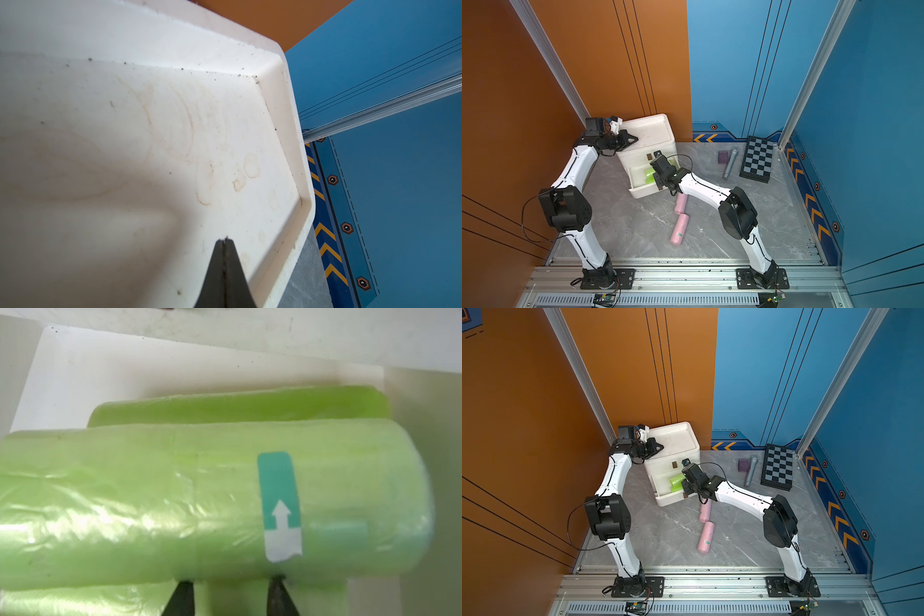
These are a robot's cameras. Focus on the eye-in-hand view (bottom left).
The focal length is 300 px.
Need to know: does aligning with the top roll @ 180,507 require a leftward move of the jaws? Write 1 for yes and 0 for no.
1

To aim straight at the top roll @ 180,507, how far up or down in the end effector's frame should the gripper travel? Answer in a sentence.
Move 0.030 m up.

